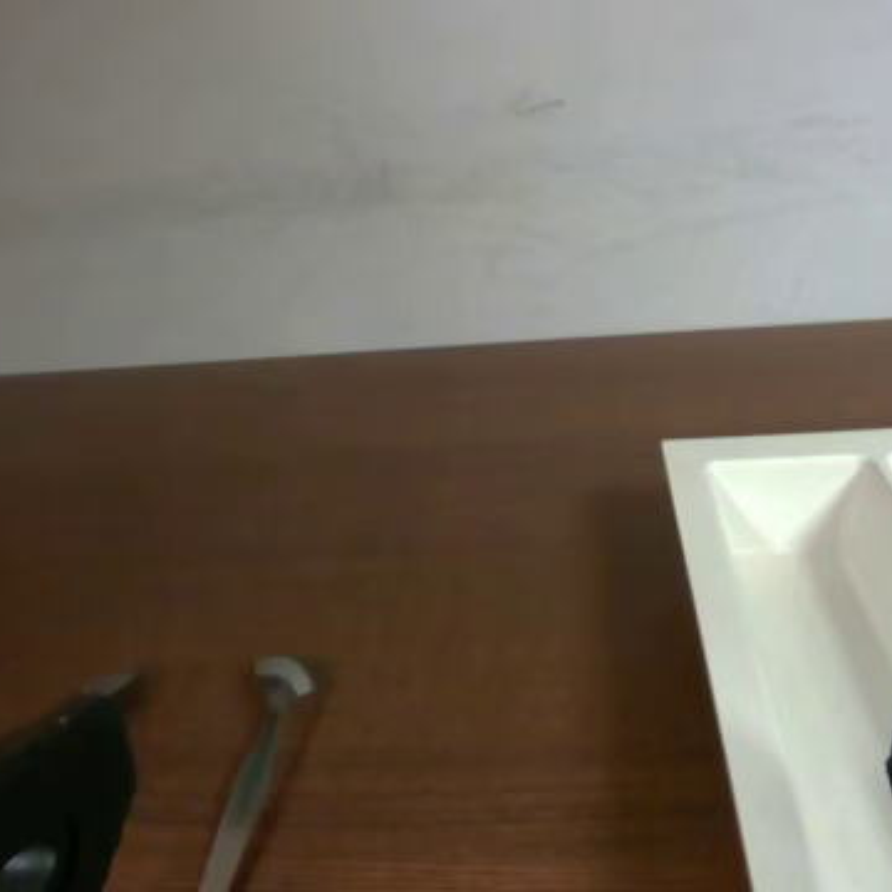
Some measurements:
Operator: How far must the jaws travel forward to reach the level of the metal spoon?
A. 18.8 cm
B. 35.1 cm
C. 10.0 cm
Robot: A.
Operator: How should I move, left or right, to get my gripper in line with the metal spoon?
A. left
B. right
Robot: A.
